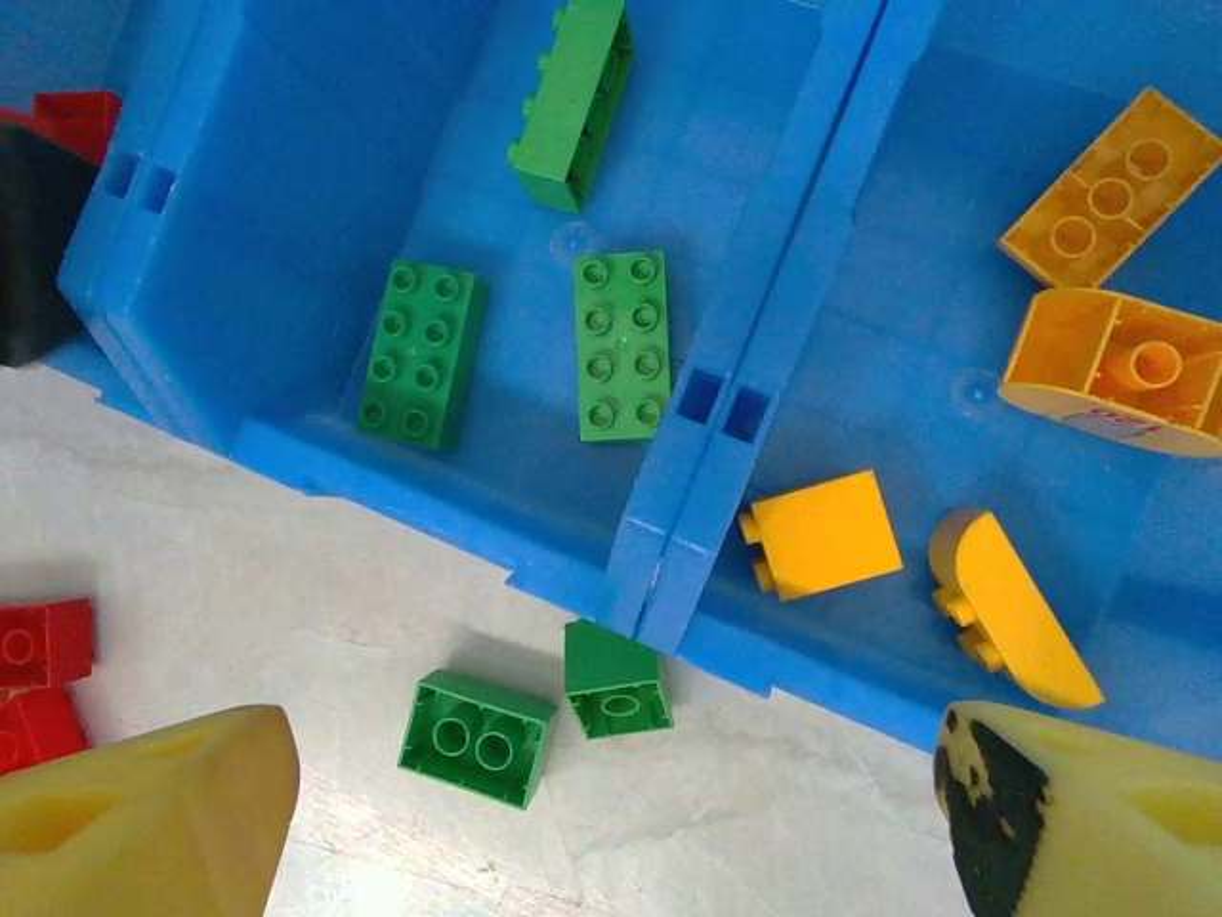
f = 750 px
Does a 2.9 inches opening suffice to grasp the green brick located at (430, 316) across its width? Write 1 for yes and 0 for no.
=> 1
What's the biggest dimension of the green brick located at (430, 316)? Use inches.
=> I'd put the green brick located at (430, 316) at 2.5 inches.
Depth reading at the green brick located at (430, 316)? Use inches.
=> 10.5 inches, roughly.
